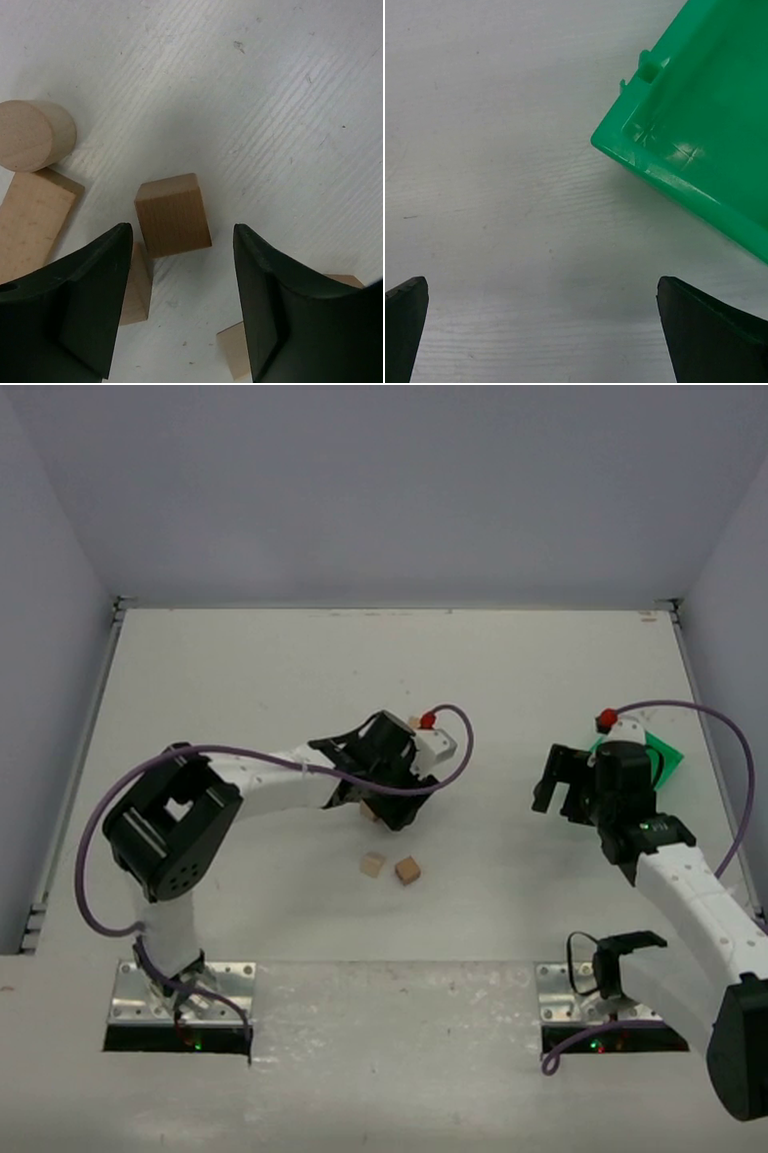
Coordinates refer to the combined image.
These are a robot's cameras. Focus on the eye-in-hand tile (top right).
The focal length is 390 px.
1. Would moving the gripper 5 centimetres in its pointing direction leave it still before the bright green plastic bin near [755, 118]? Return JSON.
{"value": true}
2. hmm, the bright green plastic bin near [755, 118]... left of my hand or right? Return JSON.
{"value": "right"}
